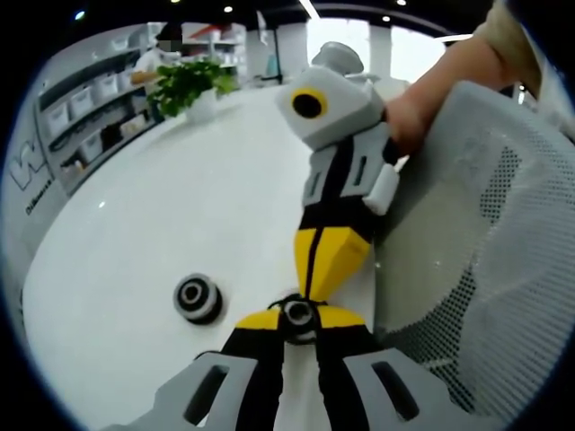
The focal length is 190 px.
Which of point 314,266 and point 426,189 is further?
point 426,189

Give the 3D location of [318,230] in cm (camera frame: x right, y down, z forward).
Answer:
(1.6, 0.6, 12.6)

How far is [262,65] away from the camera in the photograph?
3.391 metres

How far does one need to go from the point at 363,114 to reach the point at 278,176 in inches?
6.99

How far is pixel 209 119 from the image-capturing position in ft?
2.069

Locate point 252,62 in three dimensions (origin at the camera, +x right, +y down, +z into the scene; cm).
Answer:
(-100.3, -381.3, 334.6)

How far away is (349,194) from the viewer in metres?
0.115

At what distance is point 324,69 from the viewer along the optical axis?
9.9cm

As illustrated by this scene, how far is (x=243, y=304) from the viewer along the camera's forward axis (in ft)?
0.477

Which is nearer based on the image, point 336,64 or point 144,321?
point 336,64

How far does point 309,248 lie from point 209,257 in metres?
0.115

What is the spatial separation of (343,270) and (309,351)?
68mm

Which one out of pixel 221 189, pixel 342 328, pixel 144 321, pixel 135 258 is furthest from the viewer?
pixel 221 189

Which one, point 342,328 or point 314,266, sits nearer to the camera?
point 342,328

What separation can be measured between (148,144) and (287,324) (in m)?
0.851

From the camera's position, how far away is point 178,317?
13.4 cm

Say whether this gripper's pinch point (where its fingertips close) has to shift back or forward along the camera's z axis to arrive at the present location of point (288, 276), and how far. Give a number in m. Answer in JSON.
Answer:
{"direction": "forward", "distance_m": 0.048}

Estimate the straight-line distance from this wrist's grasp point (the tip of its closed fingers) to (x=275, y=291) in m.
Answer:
0.043

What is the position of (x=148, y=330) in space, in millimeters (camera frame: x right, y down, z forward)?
(-139, 105, 120)

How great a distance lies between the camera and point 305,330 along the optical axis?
11.5 cm

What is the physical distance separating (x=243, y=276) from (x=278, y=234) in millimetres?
57

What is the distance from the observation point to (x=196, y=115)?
60.1 cm

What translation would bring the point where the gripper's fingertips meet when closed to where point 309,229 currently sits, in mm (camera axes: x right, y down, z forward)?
(7, -53, 17)

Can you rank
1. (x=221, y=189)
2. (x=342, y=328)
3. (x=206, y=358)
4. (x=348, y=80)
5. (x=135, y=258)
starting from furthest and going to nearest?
1. (x=221, y=189)
2. (x=135, y=258)
3. (x=348, y=80)
4. (x=342, y=328)
5. (x=206, y=358)

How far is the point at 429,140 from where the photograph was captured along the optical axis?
5.84 inches

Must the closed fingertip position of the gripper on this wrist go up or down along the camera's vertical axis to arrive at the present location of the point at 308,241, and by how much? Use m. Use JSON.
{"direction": "up", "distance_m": 0.045}

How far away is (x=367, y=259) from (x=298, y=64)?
4.925 m
